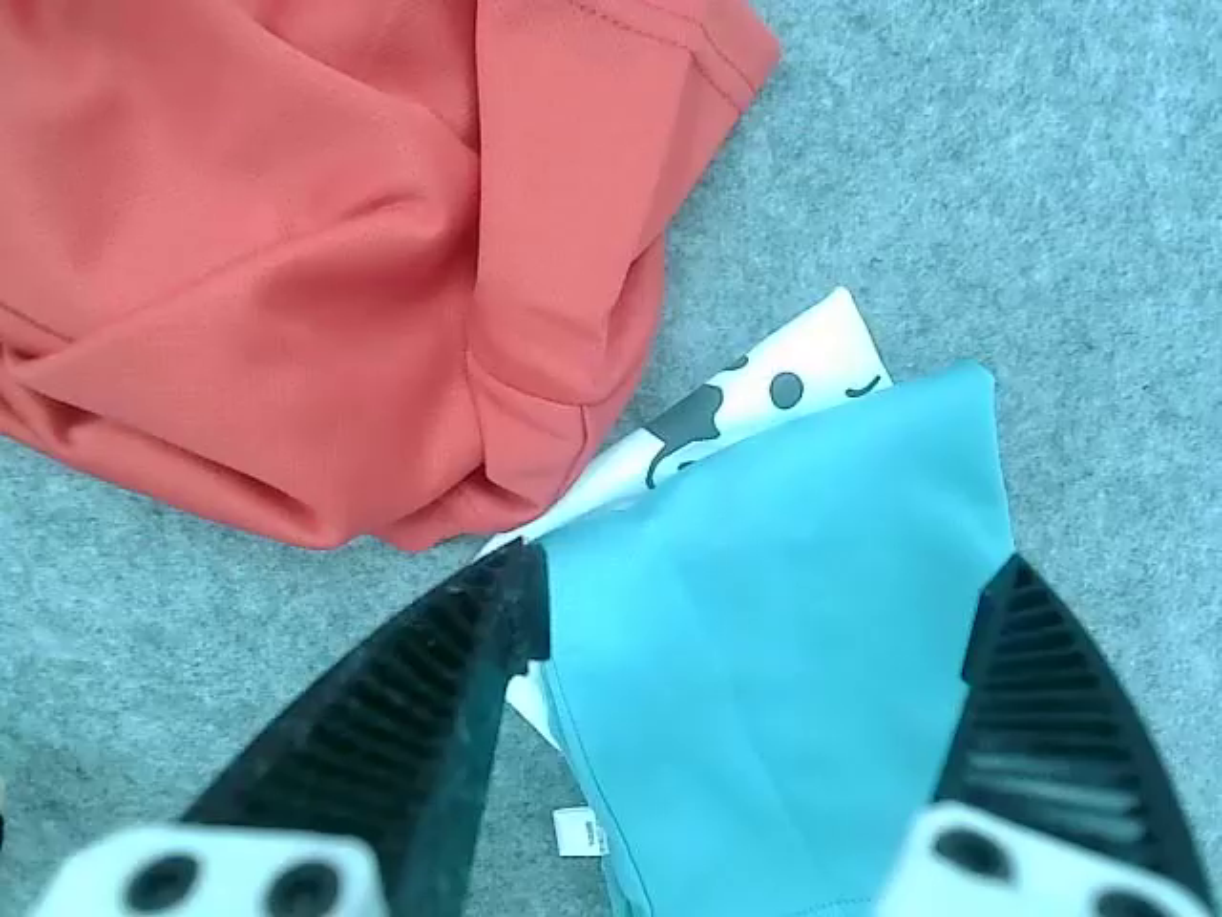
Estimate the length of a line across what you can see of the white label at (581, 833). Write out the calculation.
Real size ≈ 1.4 cm
Endpoints: (581, 809), (581, 856)
Size in the image = 856 − 809 = 47 px
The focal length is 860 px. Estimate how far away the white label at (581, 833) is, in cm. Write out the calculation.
Distance from the camera = focal length × real size ÷ size in the image = 860 × 1.4 ÷ 47 = 25.6 cm
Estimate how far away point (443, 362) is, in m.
0.22
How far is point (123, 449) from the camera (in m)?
0.20
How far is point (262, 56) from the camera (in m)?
0.20
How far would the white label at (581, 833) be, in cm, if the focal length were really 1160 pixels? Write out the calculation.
Distance from the camera = focal length × real size ÷ size in the image = 1160 × 1.4 ÷ 47 = 34.6 cm
